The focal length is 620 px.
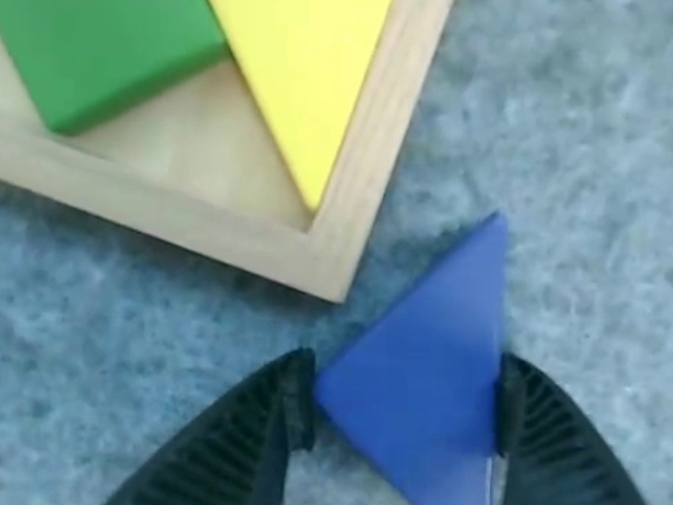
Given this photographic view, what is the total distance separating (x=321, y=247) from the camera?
11.2cm

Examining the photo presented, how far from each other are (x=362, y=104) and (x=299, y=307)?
40 millimetres

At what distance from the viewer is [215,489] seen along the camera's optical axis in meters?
0.09

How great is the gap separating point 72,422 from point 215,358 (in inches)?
1.20

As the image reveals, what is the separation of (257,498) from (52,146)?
0.234 ft

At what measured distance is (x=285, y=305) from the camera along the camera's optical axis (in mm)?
121

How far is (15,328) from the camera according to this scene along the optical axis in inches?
4.95

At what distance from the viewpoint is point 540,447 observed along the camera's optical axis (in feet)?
0.30

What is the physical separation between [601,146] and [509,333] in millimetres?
39

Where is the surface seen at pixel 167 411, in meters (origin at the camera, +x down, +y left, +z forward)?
(0.031, 0.033, 0.124)

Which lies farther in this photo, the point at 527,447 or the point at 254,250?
the point at 254,250

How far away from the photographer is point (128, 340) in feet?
0.41

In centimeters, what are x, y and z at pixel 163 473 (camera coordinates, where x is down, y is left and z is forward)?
(3.1, 2.4, 9.0)

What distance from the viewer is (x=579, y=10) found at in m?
0.11

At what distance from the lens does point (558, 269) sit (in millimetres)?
116

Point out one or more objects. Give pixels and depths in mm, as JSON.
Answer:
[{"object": "tray", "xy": [383, 103], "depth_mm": 109}, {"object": "blue triangle", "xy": [428, 380], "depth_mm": 109}]

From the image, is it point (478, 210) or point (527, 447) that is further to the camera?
point (478, 210)
